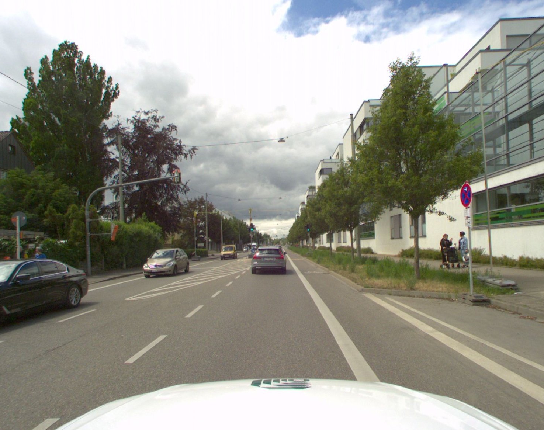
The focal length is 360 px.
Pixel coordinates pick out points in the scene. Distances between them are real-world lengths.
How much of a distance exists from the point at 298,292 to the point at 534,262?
966 cm

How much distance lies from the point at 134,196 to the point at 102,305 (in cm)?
3750

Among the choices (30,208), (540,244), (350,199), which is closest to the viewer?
(540,244)

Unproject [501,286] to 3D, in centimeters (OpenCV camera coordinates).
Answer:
(594, 183, 907)

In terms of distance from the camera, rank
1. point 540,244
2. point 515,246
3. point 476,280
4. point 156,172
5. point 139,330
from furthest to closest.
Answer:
1. point 156,172
2. point 515,246
3. point 540,244
4. point 476,280
5. point 139,330

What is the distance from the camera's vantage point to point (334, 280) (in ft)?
48.8

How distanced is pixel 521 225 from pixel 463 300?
10709mm

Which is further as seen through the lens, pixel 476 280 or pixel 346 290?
pixel 346 290

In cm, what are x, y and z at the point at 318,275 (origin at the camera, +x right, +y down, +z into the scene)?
(223, 293, 1715)

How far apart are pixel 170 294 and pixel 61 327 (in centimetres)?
447

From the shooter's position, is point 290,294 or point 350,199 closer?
point 290,294

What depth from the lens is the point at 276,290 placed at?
11.6 m

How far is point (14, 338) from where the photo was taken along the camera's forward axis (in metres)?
6.42

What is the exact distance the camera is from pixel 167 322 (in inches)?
278

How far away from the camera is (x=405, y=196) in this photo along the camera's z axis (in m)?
10.7

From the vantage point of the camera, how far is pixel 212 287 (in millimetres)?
13117

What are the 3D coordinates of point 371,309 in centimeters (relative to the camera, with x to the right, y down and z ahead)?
(232, 217, 815)

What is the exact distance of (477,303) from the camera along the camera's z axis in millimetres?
8303

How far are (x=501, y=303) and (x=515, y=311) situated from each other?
2.02 ft

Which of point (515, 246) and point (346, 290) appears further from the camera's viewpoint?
point (515, 246)

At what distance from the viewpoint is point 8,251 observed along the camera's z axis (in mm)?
18059

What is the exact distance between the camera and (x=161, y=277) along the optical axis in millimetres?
19317

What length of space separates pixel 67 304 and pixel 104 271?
49.1ft
